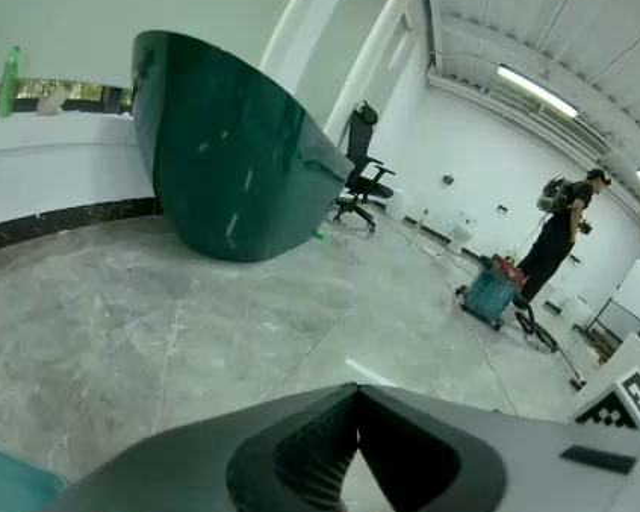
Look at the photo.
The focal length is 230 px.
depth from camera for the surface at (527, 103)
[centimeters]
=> 248.4 cm.
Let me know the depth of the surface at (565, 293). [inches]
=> 115.4 in.
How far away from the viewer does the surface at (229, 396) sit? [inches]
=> 18.4 in.
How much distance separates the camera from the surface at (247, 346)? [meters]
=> 0.618 m.
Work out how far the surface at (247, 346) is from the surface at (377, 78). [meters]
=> 3.420 m.
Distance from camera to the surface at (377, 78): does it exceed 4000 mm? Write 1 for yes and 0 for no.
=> 0
